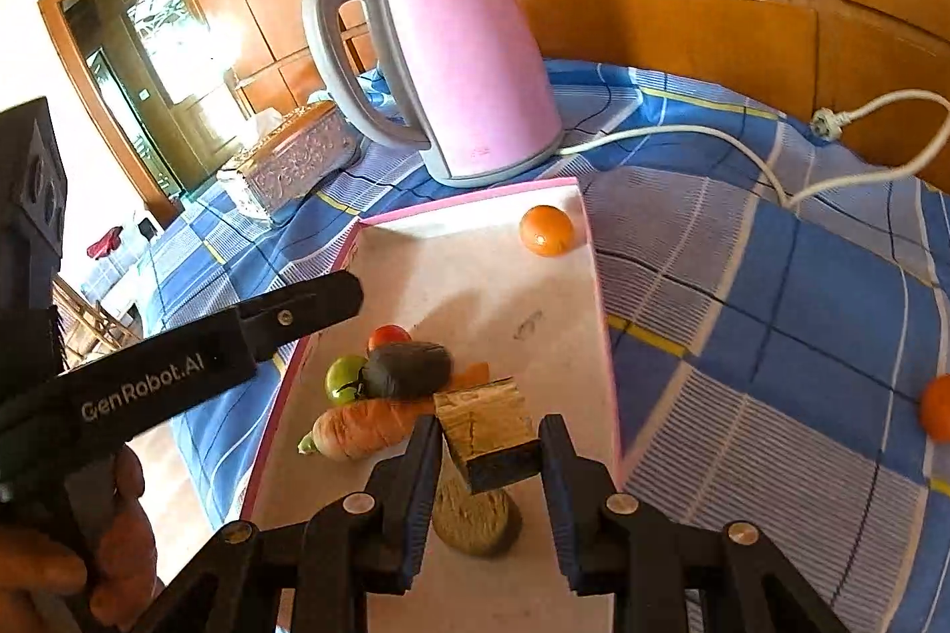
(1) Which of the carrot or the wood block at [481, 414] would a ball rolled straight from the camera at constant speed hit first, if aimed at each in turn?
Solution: the wood block
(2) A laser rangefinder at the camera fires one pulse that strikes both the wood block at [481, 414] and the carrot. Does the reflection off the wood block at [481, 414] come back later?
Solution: no
